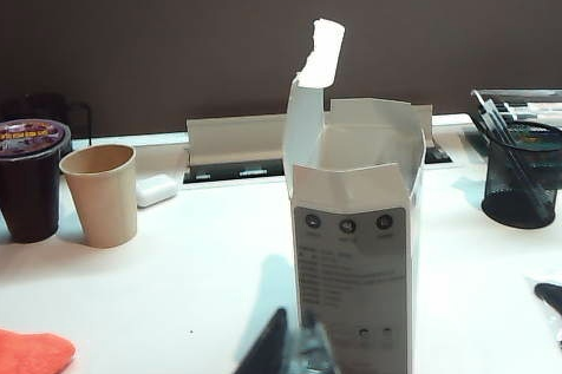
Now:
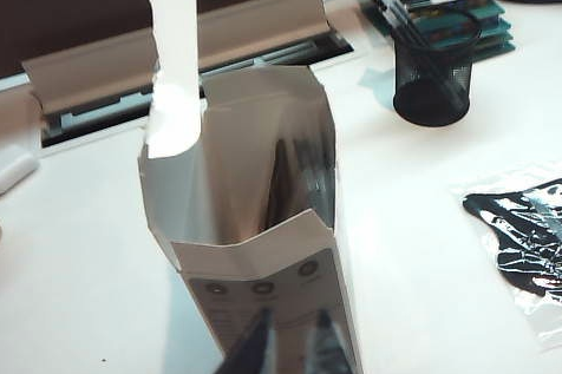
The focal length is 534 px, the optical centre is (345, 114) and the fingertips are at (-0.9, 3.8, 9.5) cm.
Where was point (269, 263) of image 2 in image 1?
[357, 202]
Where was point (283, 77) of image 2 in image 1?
[393, 111]
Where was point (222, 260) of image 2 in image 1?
[324, 186]
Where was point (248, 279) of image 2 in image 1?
[339, 211]
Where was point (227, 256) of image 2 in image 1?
[328, 182]
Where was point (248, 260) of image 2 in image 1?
[343, 190]
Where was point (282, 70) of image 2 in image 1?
[393, 105]
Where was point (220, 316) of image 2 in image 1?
[307, 256]
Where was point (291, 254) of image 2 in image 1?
[374, 200]
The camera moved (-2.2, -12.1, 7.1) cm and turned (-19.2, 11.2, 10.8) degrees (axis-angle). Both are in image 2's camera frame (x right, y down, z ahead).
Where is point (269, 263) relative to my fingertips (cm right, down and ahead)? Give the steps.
Same point in image 1: (357, 202)
Lens distortion: small
With the camera's turn undone = (357, 202) rotated by (19.2, -11.2, -10.8) degrees = (251, 28)
Disparity in y = 28 - 263 = -235 px
Pixels from centre = 28 - 114 = -86 px
Depth = (focal length * move down - pixels from centre * move ahead) / disparity = (534 * (-12.1) - (-86) * 7.1) / (-235) = (-6461.4 - (-610.6)) / (-235) = -5850.8 / (-235) = 24.9 cm
Right of the camera = (x - centre x) * depth / focal length = (269 - 345) * 24.9 / 534 = -3.5 cm
Down from the camera = (y - centre y) * depth / focal length = (263 - 114) * 24.9 / 534 = 6.9 cm
Offset = (right, down, depth) - fingertips = (-3.5, 6.9, 24.9) - (-0.9, 3.8, 9.5) = (-2.6, 3.1, 15.4) cm
Would the fingertips close on that exact spot? no
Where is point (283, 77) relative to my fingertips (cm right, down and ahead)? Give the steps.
Same point in image 1: (393, 111)
Lens distortion: small
With the camera's turn undone = (393, 111) rotated by (19.2, -11.2, -10.8) degrees = (268, -75)
Disparity in y = -75 - 77 = -152 px
Pixels from centre = -75 - 114 = -189 px
Depth = (focal length * move down - pixels from centre * move ahead) / disparity = (534 * (-12.1) - (-189) * 7.1) / (-152) = (-6461.4 - (-1341.9)) / (-152) = -5119.5 / (-152) = 33.7 cm
Right of the camera = (x - centre x) * depth / focal length = (283 - 345) * 33.7 / 534 = -3.9 cm
Down from the camera = (y - centre y) * depth / focal length = (77 - 114) * 33.7 / 534 = -2.3 cm
Offset = (right, down, depth) - fingertips = (-3.9, -2.3, 33.7) - (-0.9, 3.8, 9.5) = (-3.0, -6.1, 24.2) cm
Would the fingertips close on that exact spot? no
